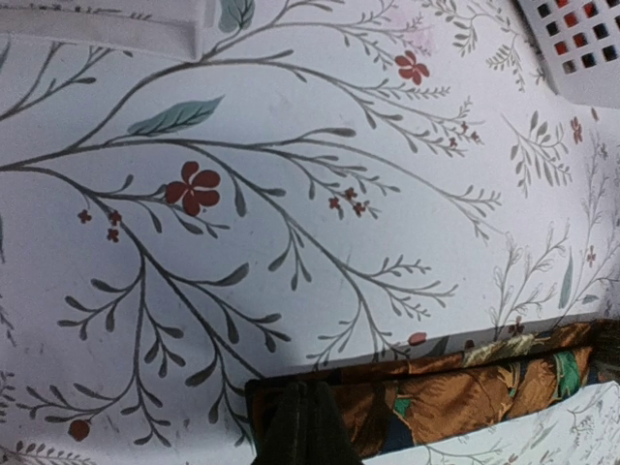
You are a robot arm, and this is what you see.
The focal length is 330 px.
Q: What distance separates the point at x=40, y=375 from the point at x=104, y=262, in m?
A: about 0.049 meters
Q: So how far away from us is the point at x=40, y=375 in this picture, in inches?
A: about 3.0 inches
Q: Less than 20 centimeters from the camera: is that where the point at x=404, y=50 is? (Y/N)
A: Y
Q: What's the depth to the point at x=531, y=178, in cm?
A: about 13.3 centimeters
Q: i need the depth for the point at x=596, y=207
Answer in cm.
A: about 15.6 centimeters
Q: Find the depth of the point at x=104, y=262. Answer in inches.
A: about 3.3 inches
